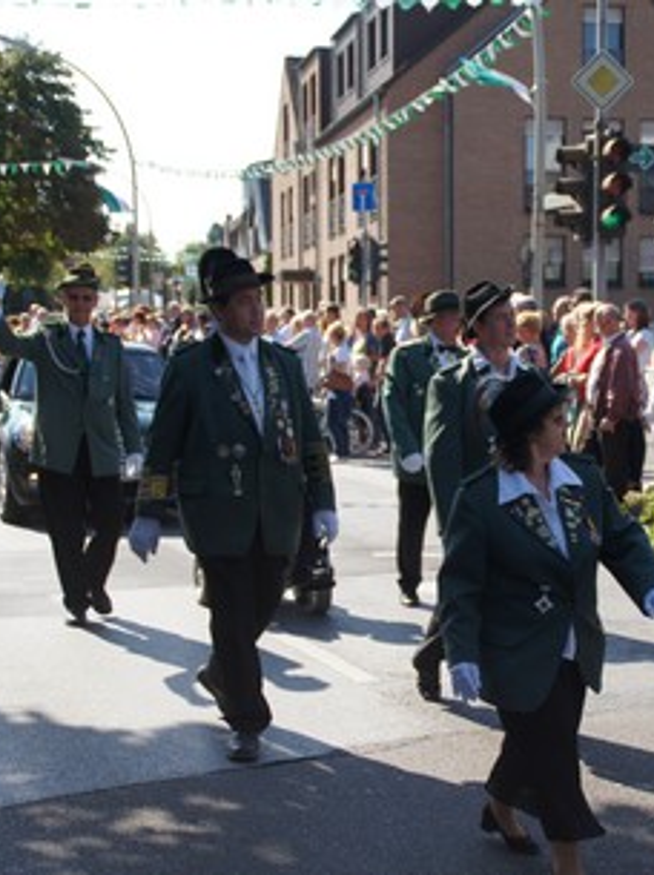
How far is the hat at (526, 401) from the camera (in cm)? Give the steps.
Opposite edges: (498, 442), (561, 384)
Physical size ≈ 25.8 cm
Apparent size = √((561 - 498)² + (442 - 384)²) = 86 px
Focal length ≈ 1640 px
Distance from the camera = focal length × physical size / apparent size = 1640 × 25.8 / 86 = 492.0 cm
